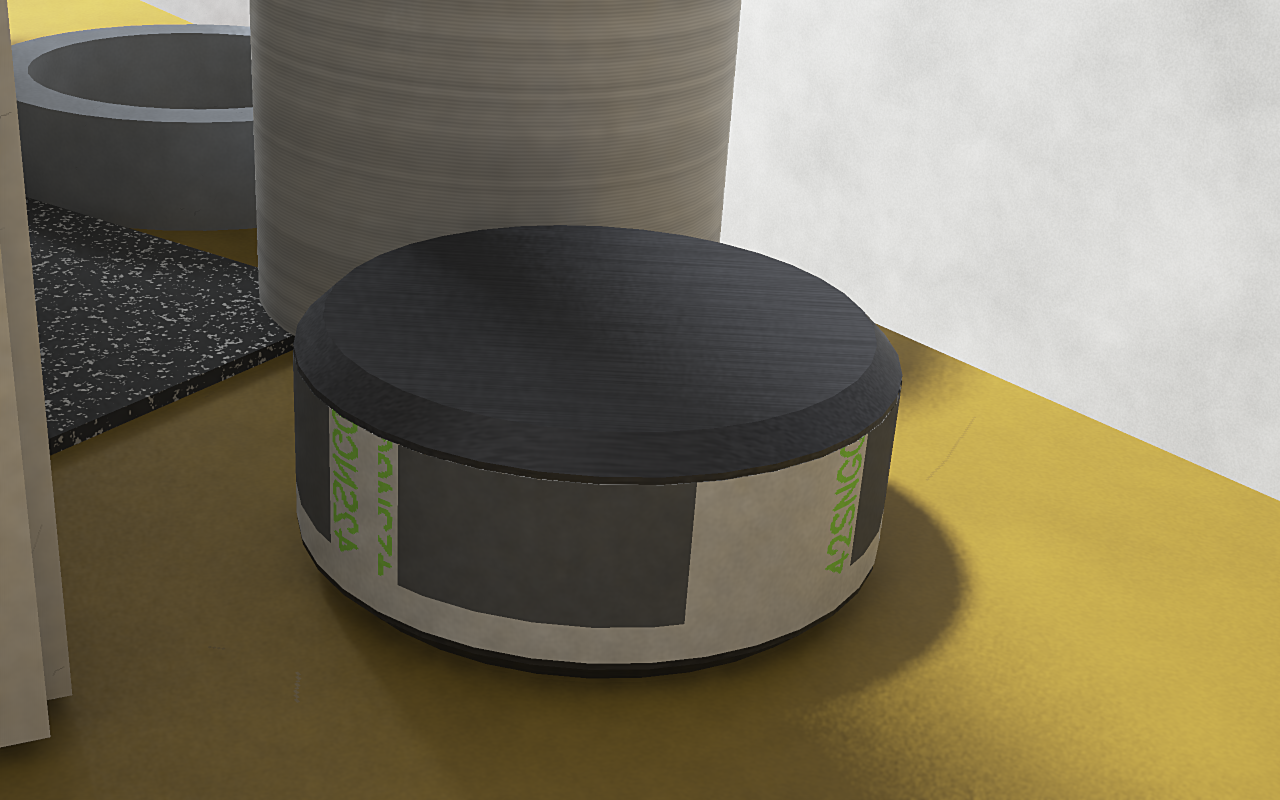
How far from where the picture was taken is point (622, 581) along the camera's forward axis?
0.20 m

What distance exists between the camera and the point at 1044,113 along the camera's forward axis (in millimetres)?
629

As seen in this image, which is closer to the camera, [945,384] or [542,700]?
[542,700]

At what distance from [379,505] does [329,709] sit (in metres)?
0.03

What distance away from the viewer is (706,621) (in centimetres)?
20.3

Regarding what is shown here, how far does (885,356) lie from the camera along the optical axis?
0.737 feet

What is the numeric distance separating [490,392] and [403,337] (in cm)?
2.0

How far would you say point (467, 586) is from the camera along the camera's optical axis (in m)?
0.20

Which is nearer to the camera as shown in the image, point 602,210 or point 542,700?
point 542,700

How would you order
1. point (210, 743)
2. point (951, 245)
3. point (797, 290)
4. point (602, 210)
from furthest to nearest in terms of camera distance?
1. point (951, 245)
2. point (602, 210)
3. point (797, 290)
4. point (210, 743)

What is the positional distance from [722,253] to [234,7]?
2746 millimetres

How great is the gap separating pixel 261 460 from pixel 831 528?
0.10 metres

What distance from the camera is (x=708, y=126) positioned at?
0.29 m

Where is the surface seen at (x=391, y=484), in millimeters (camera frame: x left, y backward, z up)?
(31, -201, -10)

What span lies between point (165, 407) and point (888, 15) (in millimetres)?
474

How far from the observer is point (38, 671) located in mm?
182

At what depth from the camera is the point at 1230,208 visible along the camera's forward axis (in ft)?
1.89

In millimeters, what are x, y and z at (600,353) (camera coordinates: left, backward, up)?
(5, -215, 6)

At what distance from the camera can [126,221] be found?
351 mm

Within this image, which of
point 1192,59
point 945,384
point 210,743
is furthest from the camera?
point 1192,59

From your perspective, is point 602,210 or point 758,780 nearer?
point 758,780

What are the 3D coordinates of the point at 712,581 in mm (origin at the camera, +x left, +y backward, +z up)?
(-9, -201, -22)

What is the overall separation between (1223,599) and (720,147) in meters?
0.12
